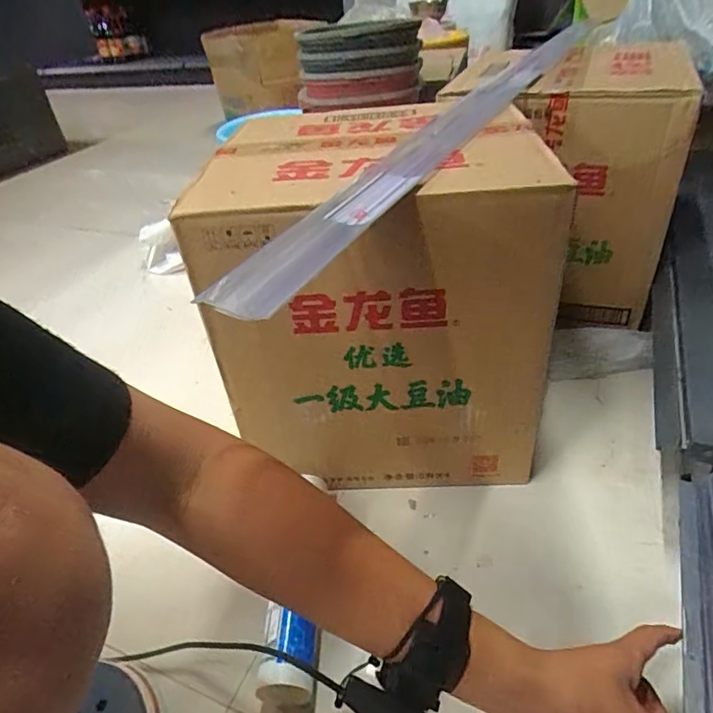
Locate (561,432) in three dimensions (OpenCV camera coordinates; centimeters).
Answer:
(26.7, 10.0, 67.6)

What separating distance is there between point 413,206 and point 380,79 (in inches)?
22.58

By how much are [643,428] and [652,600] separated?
8.96 inches

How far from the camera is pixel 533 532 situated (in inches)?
22.22

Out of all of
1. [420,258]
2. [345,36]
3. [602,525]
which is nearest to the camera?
[420,258]

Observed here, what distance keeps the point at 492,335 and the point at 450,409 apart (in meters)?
0.099

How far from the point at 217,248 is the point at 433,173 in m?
0.190

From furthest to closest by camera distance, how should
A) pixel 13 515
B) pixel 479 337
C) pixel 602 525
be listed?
pixel 602 525
pixel 479 337
pixel 13 515

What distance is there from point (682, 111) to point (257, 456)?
578mm

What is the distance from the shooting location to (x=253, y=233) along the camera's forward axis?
1.401ft

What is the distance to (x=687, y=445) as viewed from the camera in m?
0.483

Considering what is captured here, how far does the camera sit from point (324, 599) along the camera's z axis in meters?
0.329

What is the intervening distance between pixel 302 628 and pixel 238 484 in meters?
0.216

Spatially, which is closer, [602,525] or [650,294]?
[602,525]

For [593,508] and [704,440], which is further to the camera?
[593,508]

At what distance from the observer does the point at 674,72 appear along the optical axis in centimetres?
77.0

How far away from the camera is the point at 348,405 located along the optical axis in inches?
21.27

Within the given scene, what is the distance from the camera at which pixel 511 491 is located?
0.614 meters

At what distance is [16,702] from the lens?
0.141 m

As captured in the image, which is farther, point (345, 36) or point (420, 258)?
point (345, 36)

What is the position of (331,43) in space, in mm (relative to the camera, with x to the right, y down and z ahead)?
(-42, -527, 873)

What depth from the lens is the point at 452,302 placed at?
0.458 m

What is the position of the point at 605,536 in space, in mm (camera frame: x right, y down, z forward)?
(264, 191, 549)
